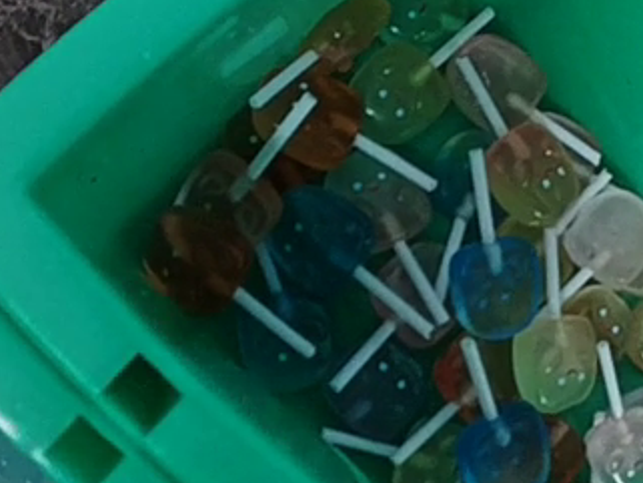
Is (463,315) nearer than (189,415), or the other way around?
(189,415)

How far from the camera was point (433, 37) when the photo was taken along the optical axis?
150mm

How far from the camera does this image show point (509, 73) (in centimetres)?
15.0

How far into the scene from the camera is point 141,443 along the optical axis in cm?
7.1

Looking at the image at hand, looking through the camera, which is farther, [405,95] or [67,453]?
[405,95]

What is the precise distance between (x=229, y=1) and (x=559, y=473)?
133 millimetres

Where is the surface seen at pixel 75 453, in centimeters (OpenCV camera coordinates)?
(-2.8, 2.3, 7.1)

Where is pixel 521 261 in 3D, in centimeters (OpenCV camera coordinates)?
(4.3, 0.4, 14.5)

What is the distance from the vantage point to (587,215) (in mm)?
150

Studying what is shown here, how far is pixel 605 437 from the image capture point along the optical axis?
15.1 cm

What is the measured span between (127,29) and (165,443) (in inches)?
1.81

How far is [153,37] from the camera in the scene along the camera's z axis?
0.07m

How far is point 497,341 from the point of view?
145mm

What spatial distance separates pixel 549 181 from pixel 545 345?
36 mm

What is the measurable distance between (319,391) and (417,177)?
50 millimetres

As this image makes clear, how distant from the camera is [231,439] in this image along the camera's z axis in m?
0.07

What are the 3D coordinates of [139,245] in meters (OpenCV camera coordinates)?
(-0.038, 0.001, 0.141)

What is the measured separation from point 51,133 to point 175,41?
0.02 meters

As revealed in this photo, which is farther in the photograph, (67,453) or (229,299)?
(229,299)

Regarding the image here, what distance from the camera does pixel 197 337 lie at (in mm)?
141

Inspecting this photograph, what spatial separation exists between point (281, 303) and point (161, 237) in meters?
0.03
